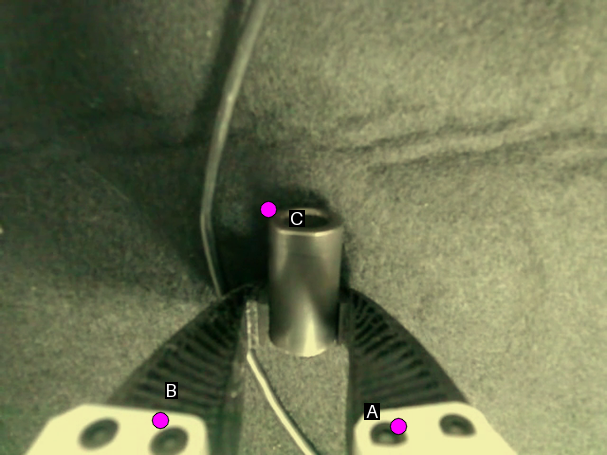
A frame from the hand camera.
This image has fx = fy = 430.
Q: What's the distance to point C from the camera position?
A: I'd say 14.6 cm.
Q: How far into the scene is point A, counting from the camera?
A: Roughly 7.3 cm from the viewpoint.
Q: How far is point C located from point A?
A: Roughly 8.7 cm in a straight line.
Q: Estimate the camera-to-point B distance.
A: Around 7.3 cm.
